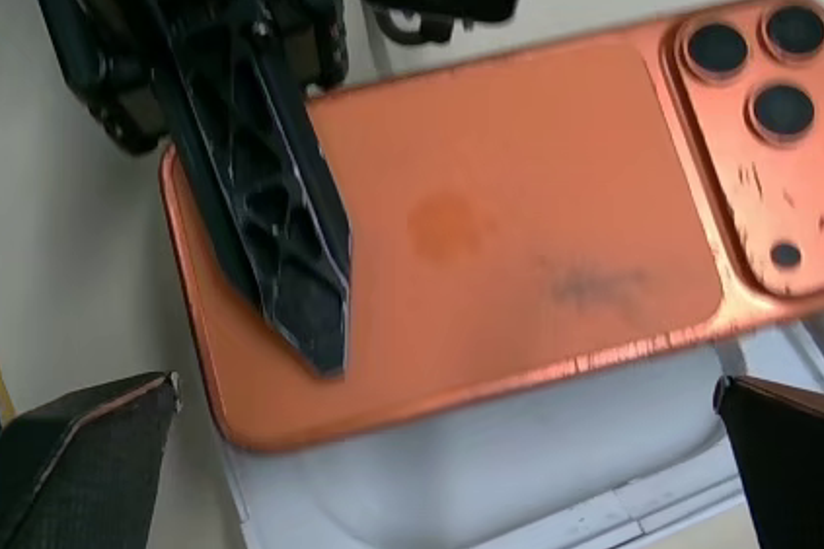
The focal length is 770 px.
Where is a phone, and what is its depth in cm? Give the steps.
Location: (573, 207)
Edge pixels: (495, 56), (578, 375)
Apparent size = √((578 - 495)² + (375 - 56)²) = 330 px
Actual size ≈ 8.1 cm
Distance from the camera = focal length × actual size / apparent size = 770 × 8.1 / 330 = 18.9 cm
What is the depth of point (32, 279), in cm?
24.2
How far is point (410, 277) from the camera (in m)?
0.18
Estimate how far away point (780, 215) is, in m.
0.18
